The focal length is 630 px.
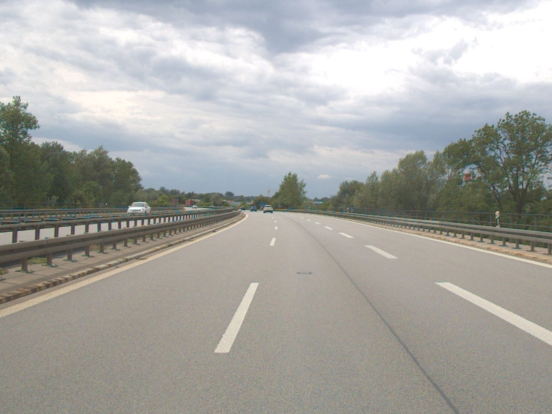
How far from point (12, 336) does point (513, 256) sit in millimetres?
14221

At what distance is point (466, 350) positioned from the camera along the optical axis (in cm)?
637

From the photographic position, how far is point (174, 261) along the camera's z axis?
17.0 meters

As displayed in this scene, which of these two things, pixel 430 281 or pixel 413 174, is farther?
pixel 413 174

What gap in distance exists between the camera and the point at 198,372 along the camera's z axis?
580 centimetres

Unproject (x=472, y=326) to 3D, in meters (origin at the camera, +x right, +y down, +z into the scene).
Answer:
(2.43, 1.41, 7.59)

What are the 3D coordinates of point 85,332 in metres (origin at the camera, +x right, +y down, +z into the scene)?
(-2.27, 1.42, 7.64)

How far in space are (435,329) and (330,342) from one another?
1.45 metres

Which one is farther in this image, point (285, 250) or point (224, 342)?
point (285, 250)

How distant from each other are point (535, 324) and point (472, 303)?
5.74 feet

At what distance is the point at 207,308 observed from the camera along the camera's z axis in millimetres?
9222

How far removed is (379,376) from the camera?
5.48m

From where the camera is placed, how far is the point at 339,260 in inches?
675

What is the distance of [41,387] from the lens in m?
5.32

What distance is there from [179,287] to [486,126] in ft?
193

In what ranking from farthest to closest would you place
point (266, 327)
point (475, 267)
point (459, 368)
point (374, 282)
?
1. point (475, 267)
2. point (374, 282)
3. point (266, 327)
4. point (459, 368)

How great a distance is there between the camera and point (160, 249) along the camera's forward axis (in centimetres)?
2164

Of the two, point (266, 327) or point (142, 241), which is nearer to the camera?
point (266, 327)

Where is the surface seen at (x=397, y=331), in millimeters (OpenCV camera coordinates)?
(1457, 1430, 7443)

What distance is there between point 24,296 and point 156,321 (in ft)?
11.5

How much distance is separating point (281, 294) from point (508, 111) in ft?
200

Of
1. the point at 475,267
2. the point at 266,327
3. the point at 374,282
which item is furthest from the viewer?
the point at 475,267

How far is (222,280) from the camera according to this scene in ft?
41.6
